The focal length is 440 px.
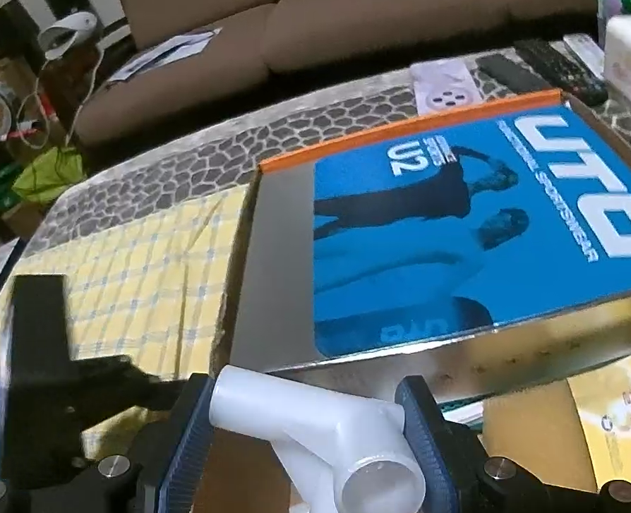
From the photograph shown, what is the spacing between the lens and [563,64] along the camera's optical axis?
0.437 metres

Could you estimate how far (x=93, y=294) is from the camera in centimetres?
42.5

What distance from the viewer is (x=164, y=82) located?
101.0cm

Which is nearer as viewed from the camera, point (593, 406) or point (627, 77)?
point (593, 406)

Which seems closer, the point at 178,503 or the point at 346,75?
the point at 178,503

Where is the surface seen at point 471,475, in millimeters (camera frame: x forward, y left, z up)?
(76, -32, -44)

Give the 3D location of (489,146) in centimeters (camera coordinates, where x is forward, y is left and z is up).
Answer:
(24.2, -10.5, 6.7)

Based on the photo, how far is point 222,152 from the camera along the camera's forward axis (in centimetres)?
55.5

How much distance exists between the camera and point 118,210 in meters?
0.545

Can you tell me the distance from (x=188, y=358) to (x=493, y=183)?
0.251 meters

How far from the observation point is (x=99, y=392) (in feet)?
0.738

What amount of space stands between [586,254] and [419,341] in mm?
86

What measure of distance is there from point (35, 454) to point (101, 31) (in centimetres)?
153.8

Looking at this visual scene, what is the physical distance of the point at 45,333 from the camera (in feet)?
0.495

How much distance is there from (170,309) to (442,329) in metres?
0.269

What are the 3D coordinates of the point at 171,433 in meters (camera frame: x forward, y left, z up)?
(0.088, 0.032, -0.040)

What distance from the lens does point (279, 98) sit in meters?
1.047

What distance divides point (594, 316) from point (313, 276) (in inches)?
5.17

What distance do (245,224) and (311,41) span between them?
2.776 feet

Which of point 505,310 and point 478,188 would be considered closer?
point 505,310

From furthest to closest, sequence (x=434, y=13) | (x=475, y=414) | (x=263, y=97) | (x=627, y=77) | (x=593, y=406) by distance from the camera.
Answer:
1. (x=263, y=97)
2. (x=434, y=13)
3. (x=627, y=77)
4. (x=475, y=414)
5. (x=593, y=406)

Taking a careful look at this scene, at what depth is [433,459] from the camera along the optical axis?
0.279ft

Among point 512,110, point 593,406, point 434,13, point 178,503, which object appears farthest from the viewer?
point 434,13
